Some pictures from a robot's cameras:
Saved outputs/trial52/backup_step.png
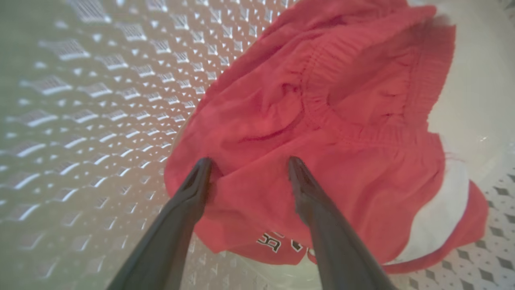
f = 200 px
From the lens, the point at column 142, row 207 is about 133 mm away.
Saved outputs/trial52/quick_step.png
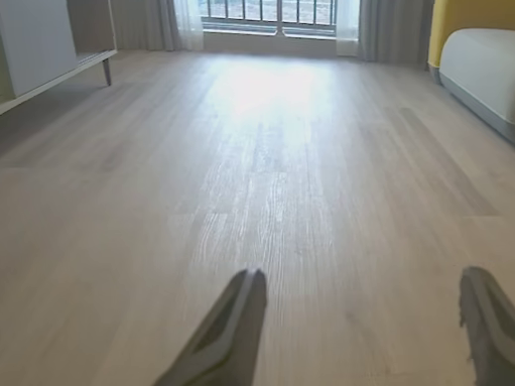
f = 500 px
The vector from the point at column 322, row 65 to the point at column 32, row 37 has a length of 1826 mm.
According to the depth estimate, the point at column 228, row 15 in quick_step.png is 3656 mm from the camera.
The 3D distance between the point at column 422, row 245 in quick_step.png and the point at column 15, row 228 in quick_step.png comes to 973 mm.
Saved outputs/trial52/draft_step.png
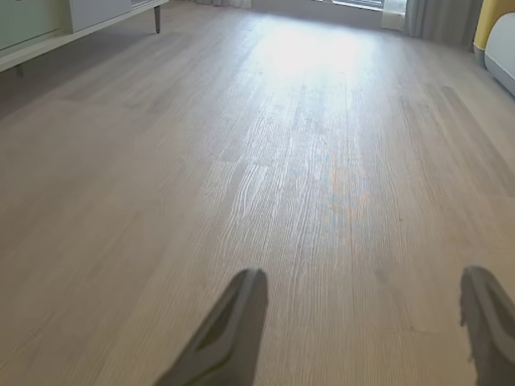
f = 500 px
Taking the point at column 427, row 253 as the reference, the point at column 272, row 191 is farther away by 225 mm.
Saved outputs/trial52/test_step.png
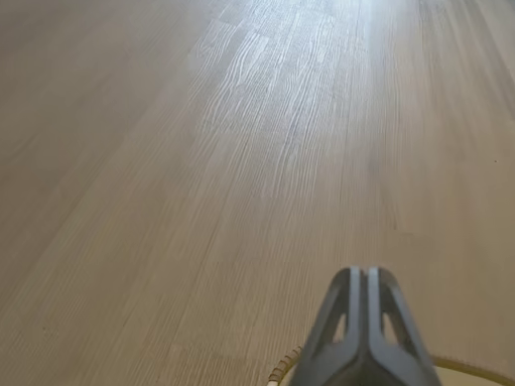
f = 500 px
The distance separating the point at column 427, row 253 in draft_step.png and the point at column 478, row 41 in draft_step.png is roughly 2173 mm.
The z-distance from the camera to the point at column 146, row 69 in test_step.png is 1064 mm.
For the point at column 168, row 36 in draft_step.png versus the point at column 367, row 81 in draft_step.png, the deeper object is the point at column 168, row 36 in draft_step.png.
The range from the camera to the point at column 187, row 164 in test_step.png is 863 mm.
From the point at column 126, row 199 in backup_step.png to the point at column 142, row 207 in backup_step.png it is 15 mm.
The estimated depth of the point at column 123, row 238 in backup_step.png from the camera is 118 mm.
